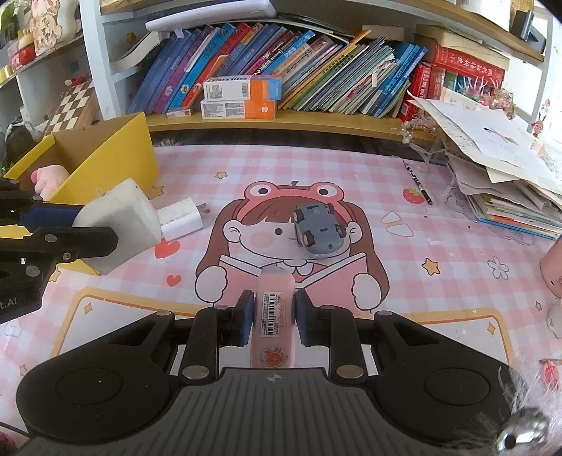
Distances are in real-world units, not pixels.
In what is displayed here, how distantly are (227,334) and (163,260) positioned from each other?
0.725 ft

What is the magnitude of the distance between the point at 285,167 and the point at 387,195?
0.17 metres

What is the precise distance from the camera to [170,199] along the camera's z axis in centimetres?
36.3

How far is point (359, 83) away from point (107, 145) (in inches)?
17.99

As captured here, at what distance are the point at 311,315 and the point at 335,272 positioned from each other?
179 mm

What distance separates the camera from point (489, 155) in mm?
229

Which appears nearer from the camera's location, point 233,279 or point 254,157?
point 233,279

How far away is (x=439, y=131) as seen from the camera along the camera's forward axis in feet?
1.38

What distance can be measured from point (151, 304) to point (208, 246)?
0.10 m

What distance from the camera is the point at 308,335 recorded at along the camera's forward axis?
95 millimetres

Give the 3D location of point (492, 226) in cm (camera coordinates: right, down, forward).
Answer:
(36.1, -1.2, 31.7)

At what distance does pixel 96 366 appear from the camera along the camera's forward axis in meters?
0.05

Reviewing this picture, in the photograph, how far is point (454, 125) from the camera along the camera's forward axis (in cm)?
27.6

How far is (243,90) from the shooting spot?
428 millimetres

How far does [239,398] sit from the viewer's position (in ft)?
0.15

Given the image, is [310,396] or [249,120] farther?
[249,120]

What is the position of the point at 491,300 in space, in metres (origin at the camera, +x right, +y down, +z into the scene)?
(0.271, 0.082, 0.231)

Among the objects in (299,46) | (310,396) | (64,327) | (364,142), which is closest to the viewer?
(310,396)

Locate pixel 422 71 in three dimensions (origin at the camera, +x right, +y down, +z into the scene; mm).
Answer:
(298, -324, 383)

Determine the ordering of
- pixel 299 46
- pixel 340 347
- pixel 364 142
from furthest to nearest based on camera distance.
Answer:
pixel 364 142 → pixel 299 46 → pixel 340 347

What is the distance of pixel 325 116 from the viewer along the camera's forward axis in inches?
18.90

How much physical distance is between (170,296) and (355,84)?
1.612 feet

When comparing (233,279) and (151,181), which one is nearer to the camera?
(233,279)
